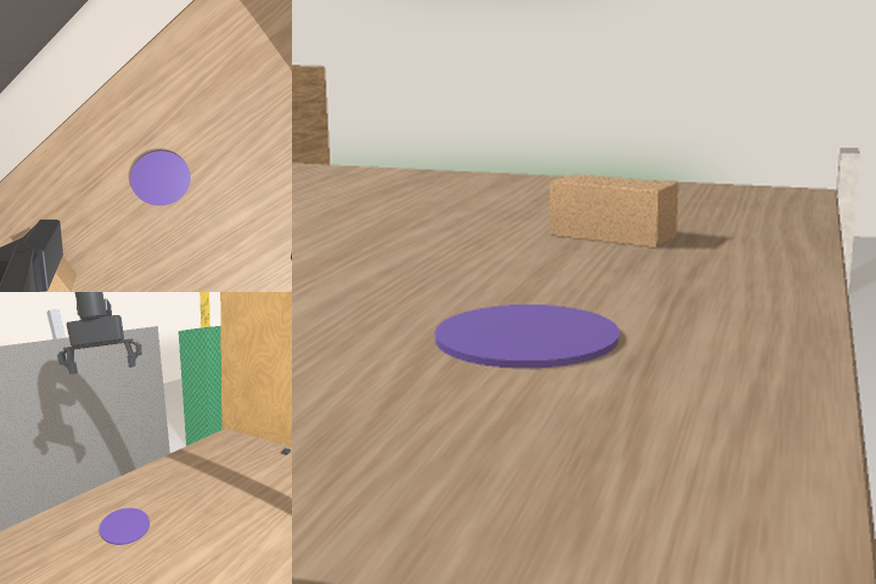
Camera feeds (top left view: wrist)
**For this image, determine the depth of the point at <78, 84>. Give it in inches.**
48.0 inches

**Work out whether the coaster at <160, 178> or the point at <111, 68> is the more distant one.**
the point at <111, 68>

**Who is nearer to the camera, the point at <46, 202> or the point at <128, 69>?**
the point at <128, 69>

